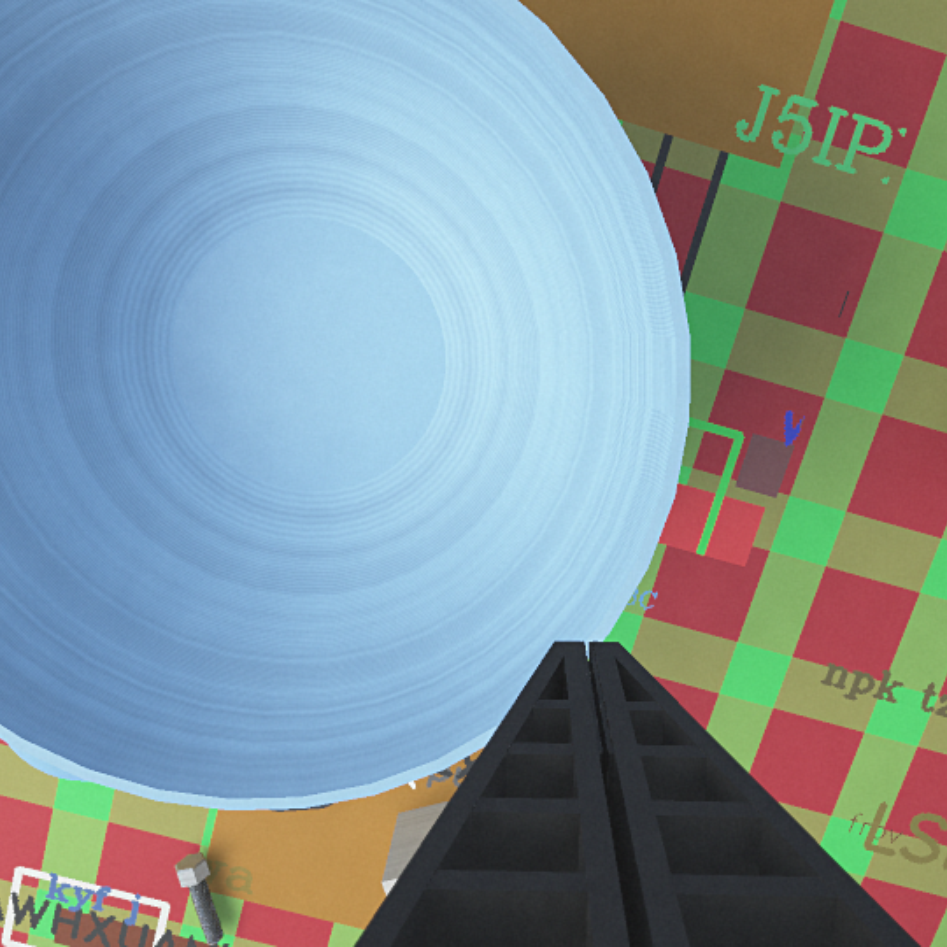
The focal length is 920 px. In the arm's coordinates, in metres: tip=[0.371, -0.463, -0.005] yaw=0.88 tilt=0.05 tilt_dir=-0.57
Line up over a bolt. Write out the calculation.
Bolt: pixel (200, 895)
Going straight down, the gripper lands at: (565, 539)
Error right in the picture: about -0.116 m
Error up in the picture: about -0.136 m
Picture right, in the arm's axes = (cos(yaw), sin(yaw)) = (cos(0.88), sin(0.88)) = (0.637, 0.771)
Picture up, in the arm's axes = (-sin(yaw), cos(yaw)) = (-0.771, 0.637)
Move = error right * picture right + error up * picture up = -0.116 * (0.637, 0.771) + (-0.136) * (-0.771, 0.637) = (0.031, -0.176) m
New position = tip + move = (0.371, -0.463) + (0.031, -0.176) = (0.402, -0.639) m
Length of the move = sqrt(0.031^2 + (-0.176)^2) = 0.179 m
Lined up before moving (within 0.02 m)? 0.179 >= 0.02, so no
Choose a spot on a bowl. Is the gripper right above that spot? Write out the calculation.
Bowl: pixel (267, 381)
Going straight down, the gripper lands at: (565, 539)
Error right in the picture: about -0.088 m
Error up in the picture: about 0.035 m
Picture right, in the arm's axes = (cos(yaw), sin(yaw)) = (cos(0.88), sin(0.88)) = (0.637, 0.771)
Picture up, in the arm's axes = (-sin(yaw), cos(yaw)) = (-0.771, 0.637)
Move = error right * picture right + error up * picture up = -0.088 * (0.637, 0.771) + 0.035 * (-0.771, 0.637) = (-0.083, -0.046) m
New position = tip + move = (0.371, -0.463) + (-0.083, -0.046) = (0.288, -0.509) m
Length of the move = sqrt((-0.083)^2 + (-0.046)^2) = 0.095 m
Lined up (within 0.02 m)? 0.095 >= 0.02, so no
